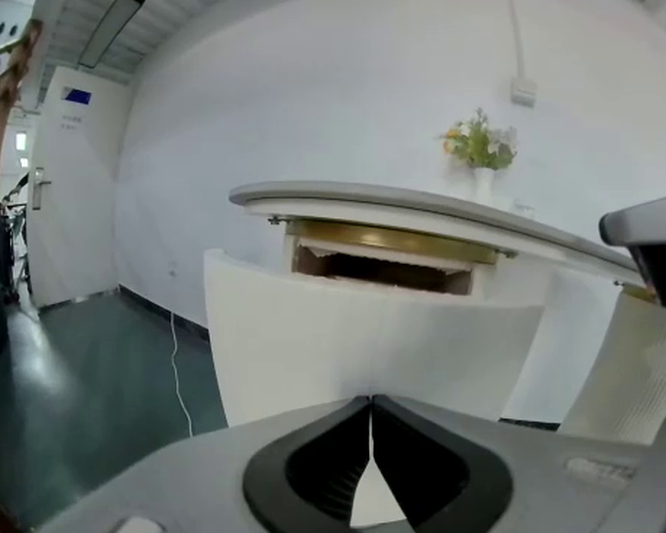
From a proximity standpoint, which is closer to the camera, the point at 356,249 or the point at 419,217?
the point at 419,217

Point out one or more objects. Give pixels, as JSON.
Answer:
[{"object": "panel", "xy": [380, 333]}]

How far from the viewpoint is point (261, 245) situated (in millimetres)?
985

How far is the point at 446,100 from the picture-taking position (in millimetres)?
627

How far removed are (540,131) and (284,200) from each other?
0.911 m

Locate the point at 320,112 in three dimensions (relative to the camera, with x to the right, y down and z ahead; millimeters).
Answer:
(-70, -633, 824)

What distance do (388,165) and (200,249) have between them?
3.442 feet

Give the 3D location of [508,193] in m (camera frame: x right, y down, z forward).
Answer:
(0.571, -0.263, 0.573)

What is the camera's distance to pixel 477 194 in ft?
1.715

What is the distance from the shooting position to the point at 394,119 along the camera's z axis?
71.1 cm

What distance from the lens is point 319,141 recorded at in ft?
2.743

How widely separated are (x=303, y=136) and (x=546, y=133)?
927 mm

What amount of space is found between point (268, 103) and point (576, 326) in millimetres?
1621

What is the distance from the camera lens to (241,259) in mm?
1040

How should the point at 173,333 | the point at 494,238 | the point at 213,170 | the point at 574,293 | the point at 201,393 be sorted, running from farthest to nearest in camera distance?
the point at 173,333
the point at 213,170
the point at 201,393
the point at 574,293
the point at 494,238

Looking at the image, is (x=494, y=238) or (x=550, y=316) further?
(x=550, y=316)

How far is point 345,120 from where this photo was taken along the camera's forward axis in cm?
78.7

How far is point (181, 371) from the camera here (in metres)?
0.949
